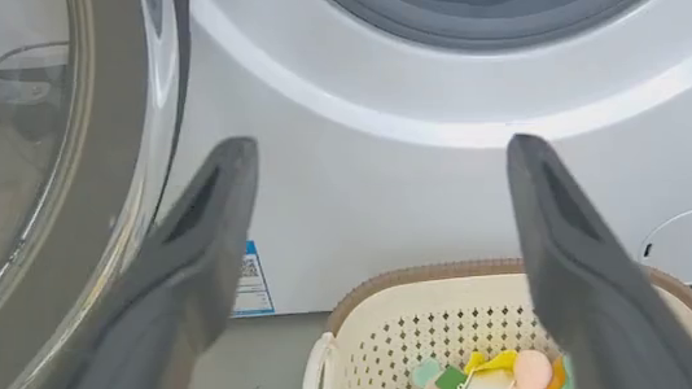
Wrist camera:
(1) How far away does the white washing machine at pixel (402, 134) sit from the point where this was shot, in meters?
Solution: Looks like 0.512 meters.
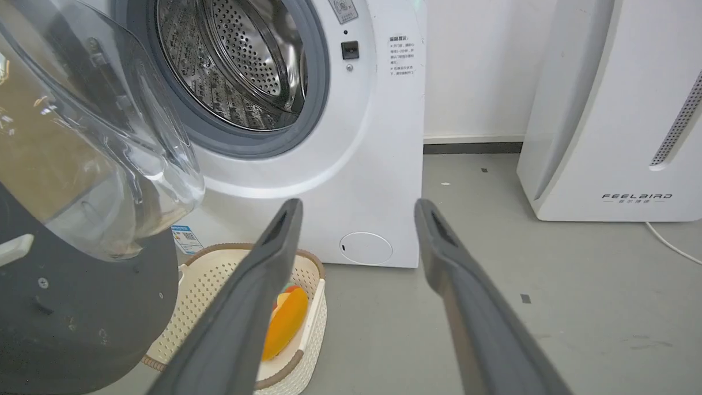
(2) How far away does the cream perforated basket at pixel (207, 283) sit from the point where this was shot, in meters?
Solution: Looks like 0.600 meters.
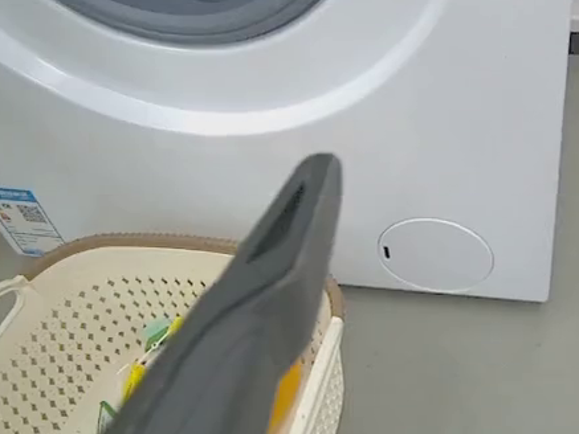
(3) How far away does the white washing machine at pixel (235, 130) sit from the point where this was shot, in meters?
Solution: Looks like 0.591 meters.
